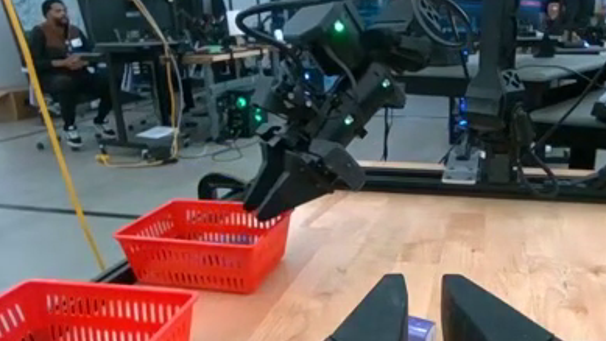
Q1. The point at (83, 176) — depth?
(1) 8.2m
(2) 3.8m
(3) 1.8m
A1. 2

Q2. Would you say the point at (83, 136) lies more than 8m from where the camera is?
(1) No
(2) Yes
A2. 1

Q3. Which one is closer to the lens, the point at (134, 27) or the point at (206, 224), in this image?
(1) the point at (206, 224)
(2) the point at (134, 27)
A3. 1

